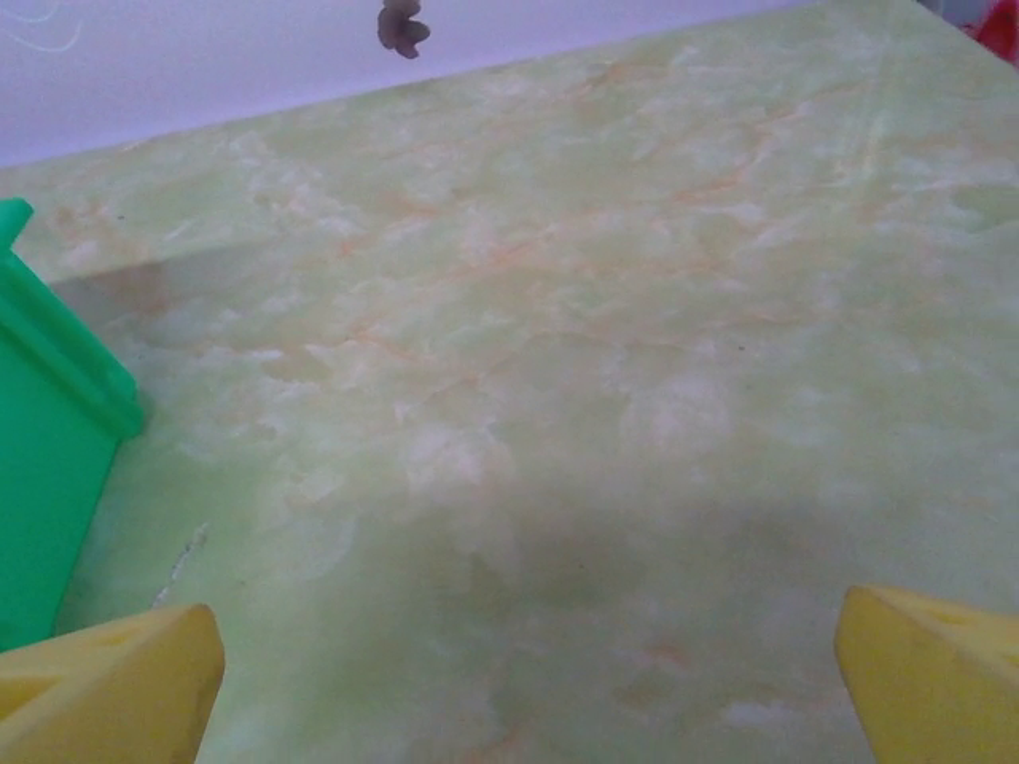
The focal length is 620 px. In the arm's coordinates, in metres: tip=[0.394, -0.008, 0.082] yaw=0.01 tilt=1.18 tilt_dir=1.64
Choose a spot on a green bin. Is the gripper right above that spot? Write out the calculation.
Green bin: pixel (69, 398)
Where the gripper would land: (568, 736)
Offset right in the image ≈ -0.150 m
Offset up in the image ≈ 0.095 m
Image right, in the arm's axes = (cos(yaw), sin(yaw)) = (cos(0.01), sin(0.01)) = (1.000, 0.010)
Image up, in the arm's axes = (-sin(yaw), cos(yaw)) = (-0.010, 1.000)
Move = offset right × image right + offset up × image up = -0.150 × (1.000, 0.010) + 0.095 × (-0.010, 1.000) = (-0.151, 0.093) m
New position = tip + move = (0.394, -0.008) + (-0.151, 0.093) = (0.243, 0.085) m
Length of the move = √((-0.151)² + 0.093²) = 0.177 m
Lined up (within 0.02 m)? 0.177 ≥ 0.02, so no
